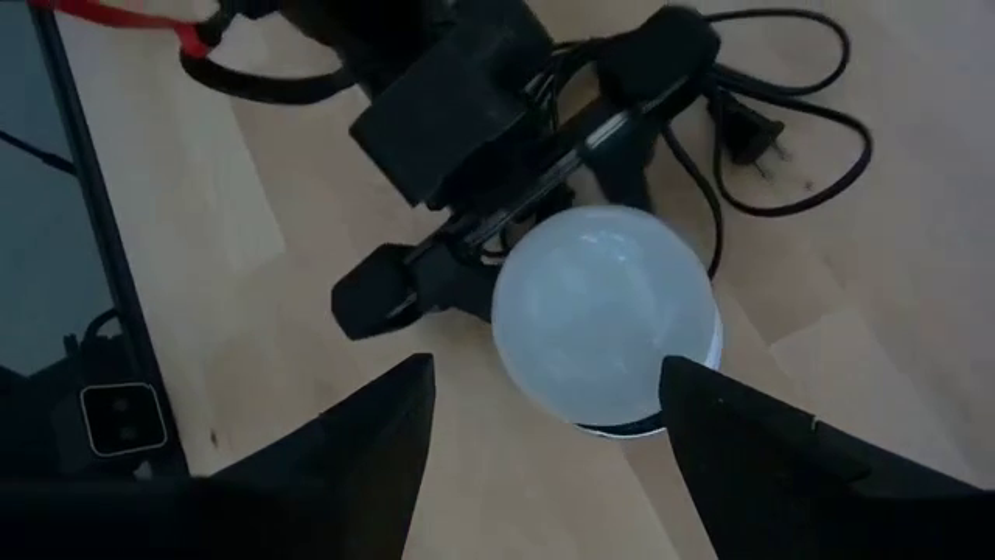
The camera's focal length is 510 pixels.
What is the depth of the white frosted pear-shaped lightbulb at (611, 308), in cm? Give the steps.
Actual span ~ 5.9 cm
Endpoints: (515, 382), (689, 249)
Span in pixels = sqrt((689 - 515)**2 + (382 - 249)**2) = 219 px
Depth = focal length * actual span / span in pixels = 510 * 5.9 / 219 = 13.7 cm
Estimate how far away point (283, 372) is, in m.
0.309
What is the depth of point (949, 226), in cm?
22.9
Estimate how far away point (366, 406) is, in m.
0.077
